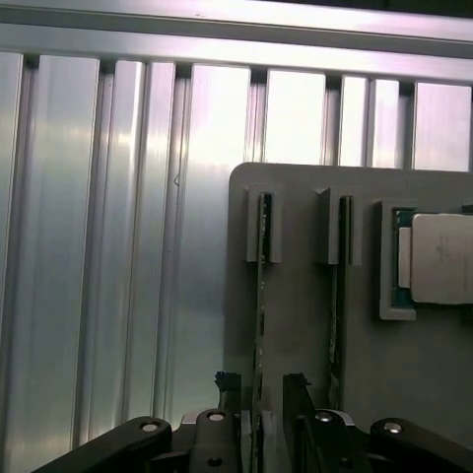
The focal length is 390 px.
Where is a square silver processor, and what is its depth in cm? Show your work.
Location: (451, 258)
Endpoints: (450, 214), (450, 304)
Span in the image = 304 - 214 = 90 px
Actual span ≈ 4.2 cm
Distance = focal length × actual span / span in the image = 390 × 4.2 / 90 = 18.2 cm
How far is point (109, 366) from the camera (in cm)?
19.9
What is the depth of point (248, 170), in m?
0.20
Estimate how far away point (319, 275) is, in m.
0.19
